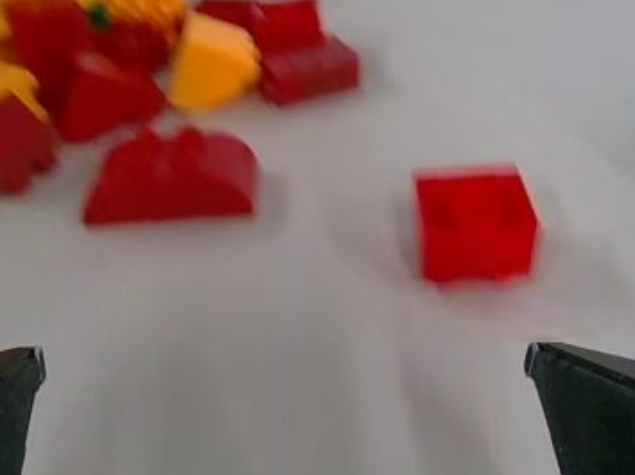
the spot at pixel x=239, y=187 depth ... 239 mm.
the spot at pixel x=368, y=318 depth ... 204 mm.
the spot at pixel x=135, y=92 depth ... 289 mm.
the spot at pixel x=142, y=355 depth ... 195 mm.
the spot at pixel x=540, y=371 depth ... 102 mm.
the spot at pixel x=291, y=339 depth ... 198 mm.
